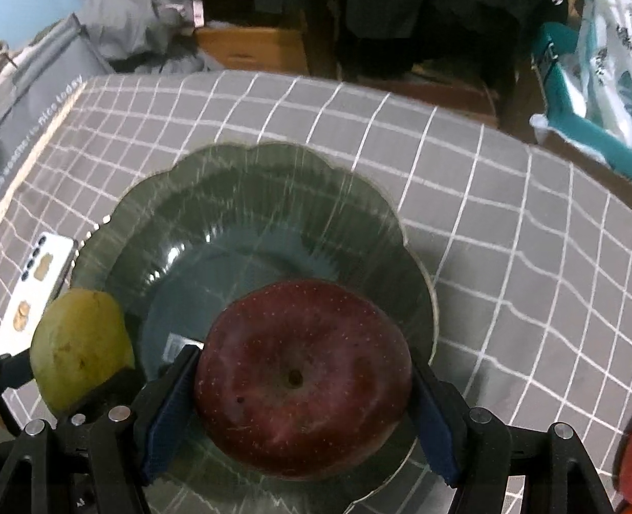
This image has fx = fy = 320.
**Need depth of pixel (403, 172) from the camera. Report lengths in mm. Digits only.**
209

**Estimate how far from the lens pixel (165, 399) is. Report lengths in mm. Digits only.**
74

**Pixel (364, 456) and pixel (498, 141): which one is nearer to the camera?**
pixel (364, 456)

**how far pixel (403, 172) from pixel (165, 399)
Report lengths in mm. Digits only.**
196

